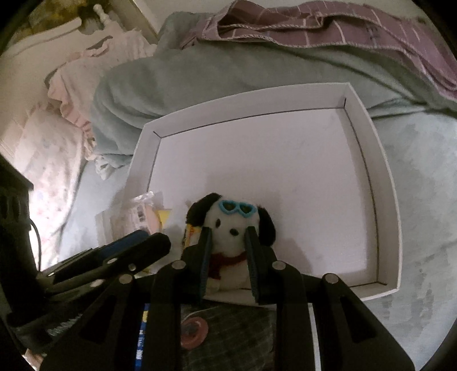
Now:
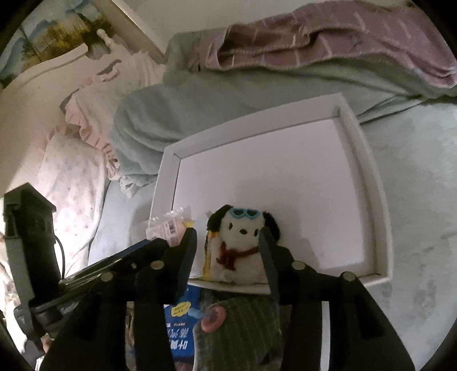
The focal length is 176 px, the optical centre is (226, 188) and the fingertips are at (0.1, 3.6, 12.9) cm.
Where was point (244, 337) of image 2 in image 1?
[231, 358]
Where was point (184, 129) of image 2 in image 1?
[169, 104]
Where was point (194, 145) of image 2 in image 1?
[177, 123]
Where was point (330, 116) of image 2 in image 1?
[334, 106]
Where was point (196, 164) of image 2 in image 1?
[179, 145]
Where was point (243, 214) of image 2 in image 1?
[235, 210]
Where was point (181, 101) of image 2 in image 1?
[169, 74]
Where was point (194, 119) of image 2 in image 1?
[181, 93]
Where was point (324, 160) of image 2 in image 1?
[327, 153]
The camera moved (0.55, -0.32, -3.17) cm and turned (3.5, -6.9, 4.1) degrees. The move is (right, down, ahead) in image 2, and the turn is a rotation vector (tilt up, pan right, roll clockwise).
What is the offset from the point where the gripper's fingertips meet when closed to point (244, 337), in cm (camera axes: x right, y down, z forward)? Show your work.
Same point in image 1: (231, 358)
Lens distortion: too large to triangulate
Estimated depth ≈ 8.6 cm
Right of the camera ≈ 1.2 cm
Down from the camera ≈ 10.1 cm
From the fingertips = (right, down, depth) − fingertips = (1.2, 10.1, 8.6) − (0.1, 3.6, 12.9) = (1.1, 6.5, -4.3) cm
Would the fingertips close on that exact spot? no
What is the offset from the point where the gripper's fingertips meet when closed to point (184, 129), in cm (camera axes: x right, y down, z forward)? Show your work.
Same point in image 1: (169, 104)
Lens distortion: too large to triangulate
Estimated depth ≈ 24.8 cm
Right of the camera ≈ -6.3 cm
Down from the camera ≈ -8.9 cm
From the fingertips = (right, down, depth) − fingertips = (-6.3, -8.9, 24.8) − (0.1, 3.6, 12.9) = (-6.4, -12.5, 11.9) cm
Would the fingertips close on that exact spot? no
